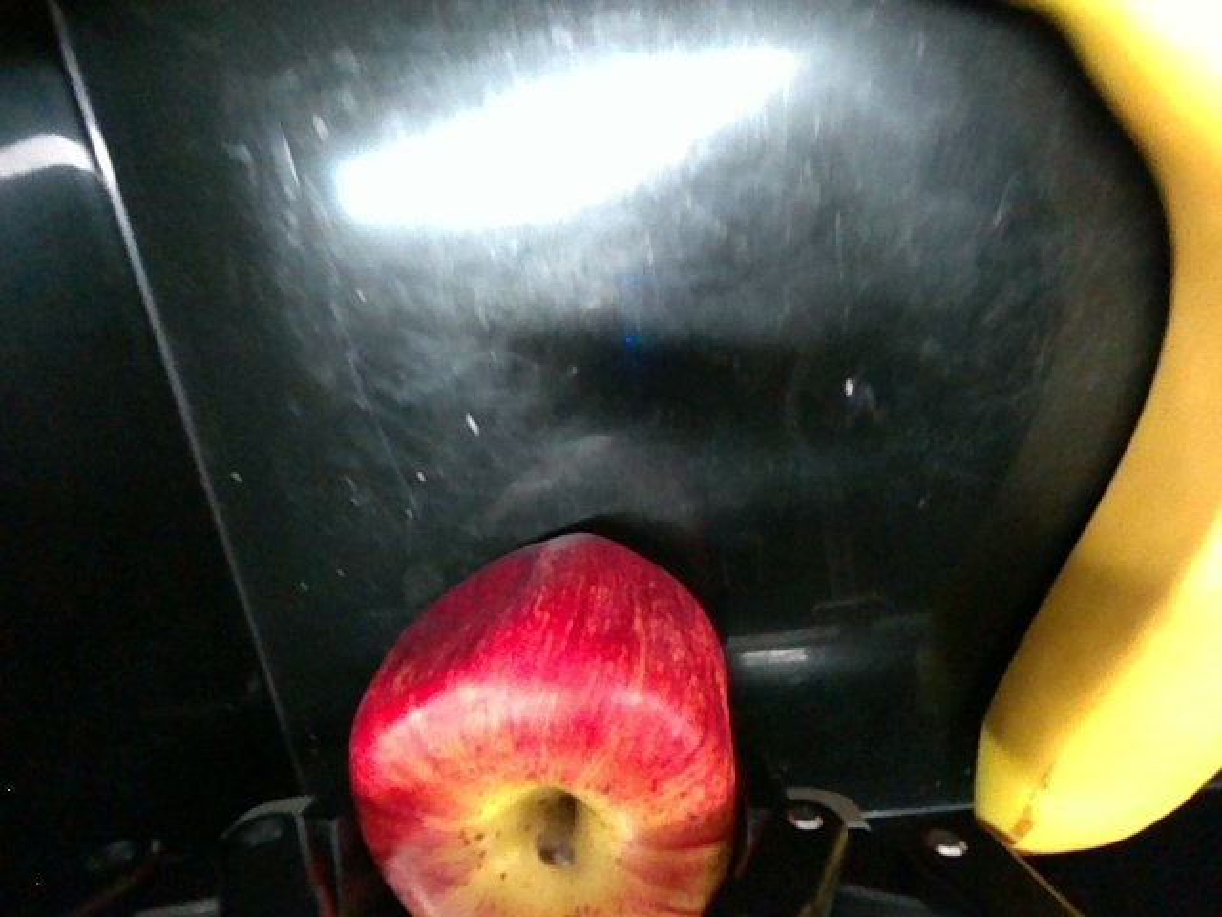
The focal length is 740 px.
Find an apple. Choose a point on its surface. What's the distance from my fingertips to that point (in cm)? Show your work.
Where the fingertips would meet: at (570, 746), depth ~ 16.4 cm
Apple: at (545, 757), depth ~ 11.3 cm
Forward = object depth - fingertip depth = 11.3 - 16.4 = -5.1 cm
Right of the fingertips ~ -0.1 cm
Down from the fingertips ~ -1.8 cm
Total distance = sqrt(forward**2 + right**2 + down**2) = sqrt((-5.1)**2 + (-0.1)**2 + (-1.8)**2) = 5.4 cm
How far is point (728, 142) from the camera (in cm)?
14.3
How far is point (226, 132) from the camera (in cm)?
14.7
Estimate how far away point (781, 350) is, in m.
0.155
